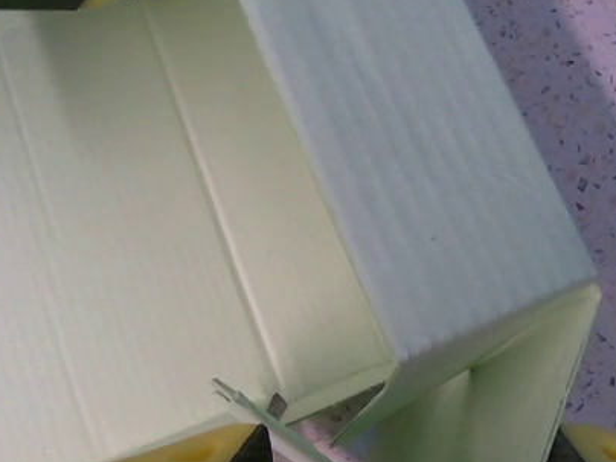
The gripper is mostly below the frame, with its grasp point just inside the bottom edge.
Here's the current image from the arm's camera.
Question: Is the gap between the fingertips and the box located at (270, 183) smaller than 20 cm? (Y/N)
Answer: Y.

